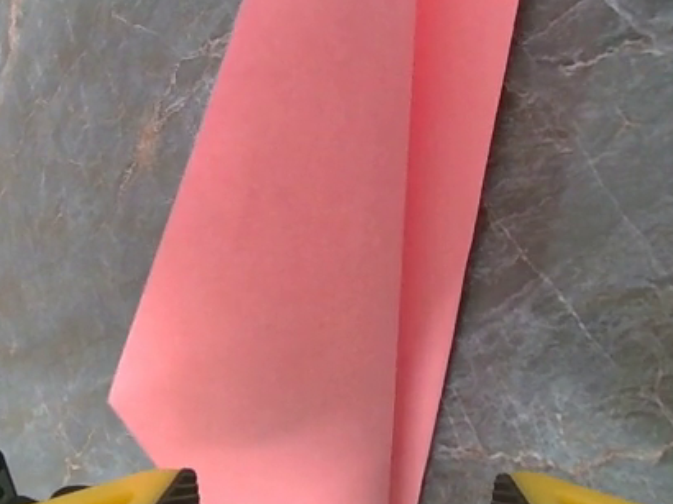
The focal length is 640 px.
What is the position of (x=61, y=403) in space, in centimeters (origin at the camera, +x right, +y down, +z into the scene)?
(-11.5, 6.3, 26.8)

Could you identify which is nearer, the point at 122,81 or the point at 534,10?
the point at 534,10

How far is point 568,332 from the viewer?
0.110 meters

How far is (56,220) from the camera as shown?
25.3 cm

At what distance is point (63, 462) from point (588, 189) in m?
0.253

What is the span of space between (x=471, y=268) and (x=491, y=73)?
0.036m

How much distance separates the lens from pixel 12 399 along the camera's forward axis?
310 mm

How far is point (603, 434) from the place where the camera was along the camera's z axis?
0.107 m

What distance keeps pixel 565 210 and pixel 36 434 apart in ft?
0.884

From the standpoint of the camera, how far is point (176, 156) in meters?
0.189

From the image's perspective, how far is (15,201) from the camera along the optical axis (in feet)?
0.918

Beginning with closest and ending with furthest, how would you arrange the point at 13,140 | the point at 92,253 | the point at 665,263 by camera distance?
the point at 665,263 → the point at 92,253 → the point at 13,140

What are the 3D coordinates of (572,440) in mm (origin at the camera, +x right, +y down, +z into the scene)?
(41, 33, 112)

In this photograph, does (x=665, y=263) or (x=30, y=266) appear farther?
(x=30, y=266)

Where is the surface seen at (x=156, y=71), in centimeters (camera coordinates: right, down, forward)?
(-5.3, -5.4, 19.1)

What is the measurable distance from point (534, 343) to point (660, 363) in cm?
2.2

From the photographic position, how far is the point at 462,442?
12.8 cm

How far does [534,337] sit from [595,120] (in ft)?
0.128

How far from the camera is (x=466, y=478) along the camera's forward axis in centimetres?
12.8

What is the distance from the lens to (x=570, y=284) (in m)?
0.109

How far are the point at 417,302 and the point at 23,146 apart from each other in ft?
0.697

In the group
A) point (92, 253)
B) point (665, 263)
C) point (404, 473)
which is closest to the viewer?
point (665, 263)

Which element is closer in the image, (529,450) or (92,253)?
(529,450)
